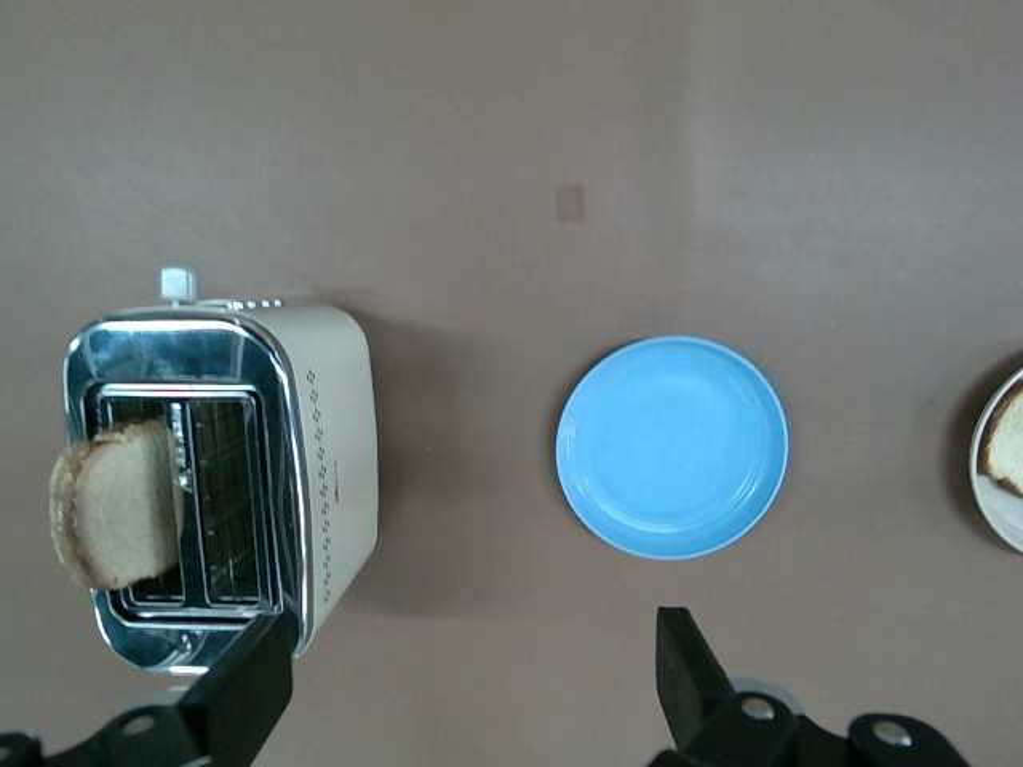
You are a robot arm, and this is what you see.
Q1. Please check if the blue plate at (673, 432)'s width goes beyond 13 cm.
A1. yes

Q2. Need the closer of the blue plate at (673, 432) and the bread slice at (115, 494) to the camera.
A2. The bread slice is closest.

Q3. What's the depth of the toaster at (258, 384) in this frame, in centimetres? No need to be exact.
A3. The camera is 38 cm from the toaster at (258, 384).

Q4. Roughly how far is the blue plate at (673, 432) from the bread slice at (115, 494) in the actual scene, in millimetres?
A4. Straight line: 420 mm.

